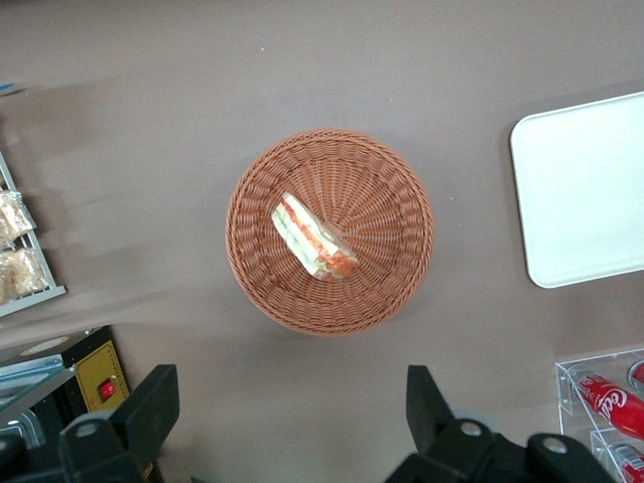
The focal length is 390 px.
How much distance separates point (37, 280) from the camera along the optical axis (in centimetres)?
58.8

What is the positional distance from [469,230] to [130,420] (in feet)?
1.87

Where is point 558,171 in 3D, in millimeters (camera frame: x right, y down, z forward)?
(354, -114, 587)

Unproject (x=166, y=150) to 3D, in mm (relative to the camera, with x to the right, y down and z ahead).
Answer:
(-240, -146, 589)

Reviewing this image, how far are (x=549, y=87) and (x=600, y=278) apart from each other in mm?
306

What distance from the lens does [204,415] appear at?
0.65 meters

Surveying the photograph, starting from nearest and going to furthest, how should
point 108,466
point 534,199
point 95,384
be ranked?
point 108,466, point 95,384, point 534,199

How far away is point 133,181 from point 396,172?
398 mm

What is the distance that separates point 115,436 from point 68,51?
657mm

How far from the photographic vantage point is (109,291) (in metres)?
0.62

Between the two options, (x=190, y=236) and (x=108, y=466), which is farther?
(x=190, y=236)

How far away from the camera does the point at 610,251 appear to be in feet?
1.98

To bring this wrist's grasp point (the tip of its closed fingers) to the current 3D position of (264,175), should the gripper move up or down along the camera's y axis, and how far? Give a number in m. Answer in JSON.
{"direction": "up", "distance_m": 0.153}

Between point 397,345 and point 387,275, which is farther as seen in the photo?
point 397,345

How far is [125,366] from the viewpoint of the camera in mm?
639

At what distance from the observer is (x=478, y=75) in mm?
571

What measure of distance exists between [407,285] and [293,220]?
18.7cm

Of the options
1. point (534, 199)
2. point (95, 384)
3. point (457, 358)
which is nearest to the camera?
point (95, 384)

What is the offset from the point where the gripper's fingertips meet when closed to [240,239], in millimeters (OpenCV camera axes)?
(-109, -62, 403)

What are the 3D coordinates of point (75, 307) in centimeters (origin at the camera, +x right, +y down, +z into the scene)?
(-40.1, 9.8, 62.5)

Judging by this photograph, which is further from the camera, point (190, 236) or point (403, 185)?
point (190, 236)

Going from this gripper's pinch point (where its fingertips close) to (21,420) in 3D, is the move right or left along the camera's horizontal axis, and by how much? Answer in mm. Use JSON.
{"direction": "left", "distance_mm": 331}

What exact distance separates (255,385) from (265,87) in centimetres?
47.1

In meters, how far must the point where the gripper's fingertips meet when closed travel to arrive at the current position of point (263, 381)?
0.52

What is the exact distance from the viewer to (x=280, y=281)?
0.60 meters

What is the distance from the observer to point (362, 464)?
661 millimetres

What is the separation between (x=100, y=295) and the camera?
0.62 metres
